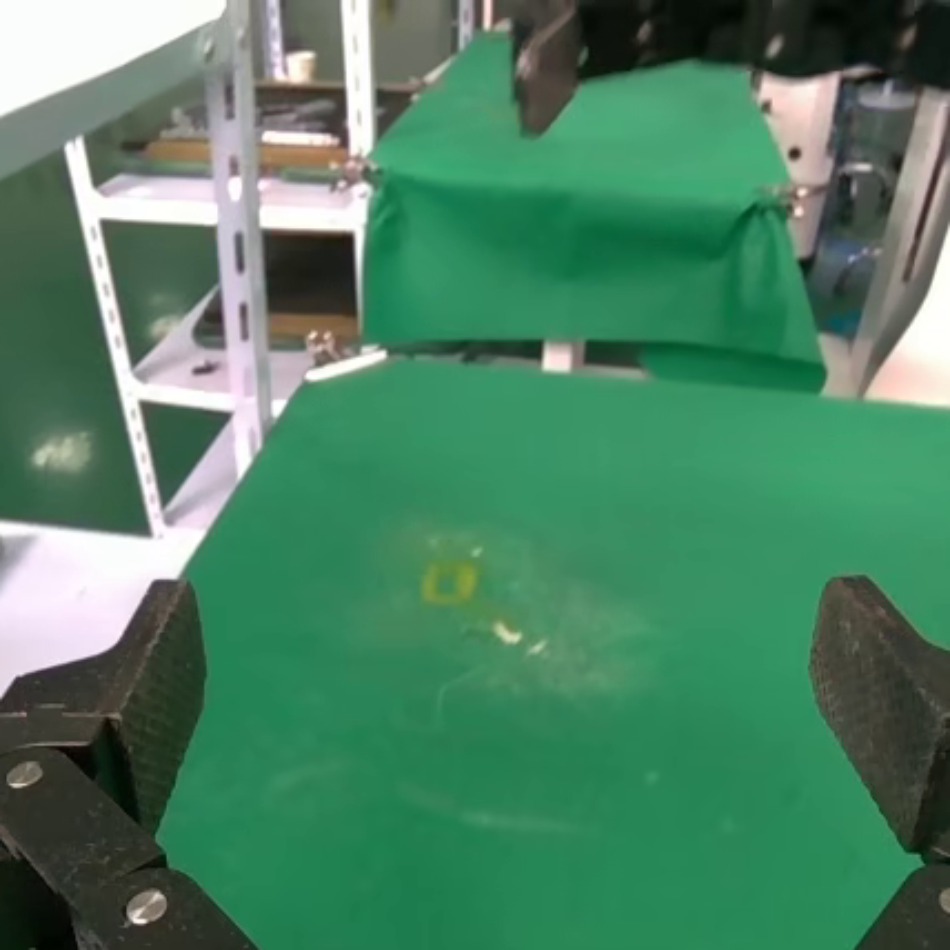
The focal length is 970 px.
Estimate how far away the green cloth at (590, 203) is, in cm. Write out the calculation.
True size: about 56.3 cm
Edge pixels: (375, 183), (784, 221)
Size in the image = sqrt((784 - 375)^2 + (221 - 183)^2) = 411 px
Depth = focal length * true size / size in the image = 970 * 56.3 / 411 = 132.9 cm
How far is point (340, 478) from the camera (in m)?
0.67
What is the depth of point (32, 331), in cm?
279.2
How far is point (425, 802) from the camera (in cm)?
44.9
